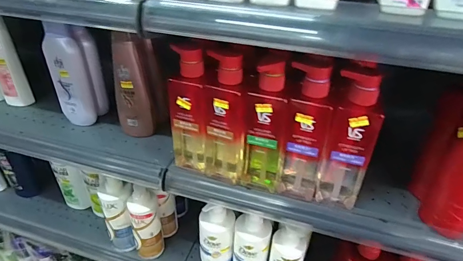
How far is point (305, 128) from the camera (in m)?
0.448
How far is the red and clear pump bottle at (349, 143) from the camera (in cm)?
45.2
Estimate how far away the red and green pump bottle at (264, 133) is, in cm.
48.7
